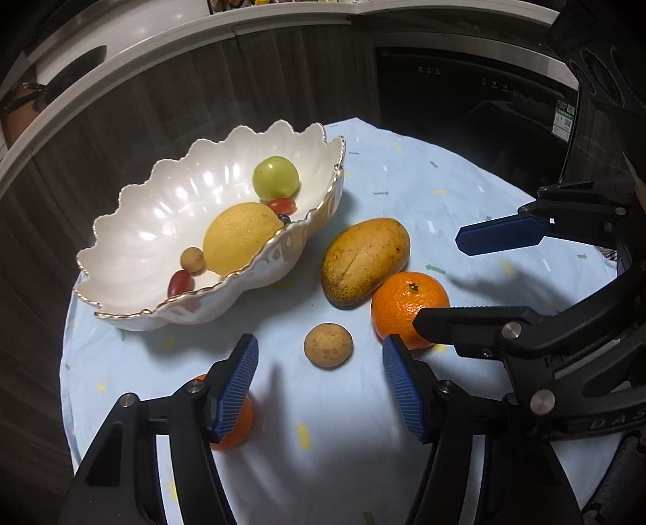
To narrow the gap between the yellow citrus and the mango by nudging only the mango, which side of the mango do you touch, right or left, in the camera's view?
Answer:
right
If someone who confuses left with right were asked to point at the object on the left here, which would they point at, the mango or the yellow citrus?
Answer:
the mango
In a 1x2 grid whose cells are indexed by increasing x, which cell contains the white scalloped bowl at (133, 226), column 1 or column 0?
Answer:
column 0
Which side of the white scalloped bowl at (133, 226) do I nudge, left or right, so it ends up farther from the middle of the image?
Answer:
right
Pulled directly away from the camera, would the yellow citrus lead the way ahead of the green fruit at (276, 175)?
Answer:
no
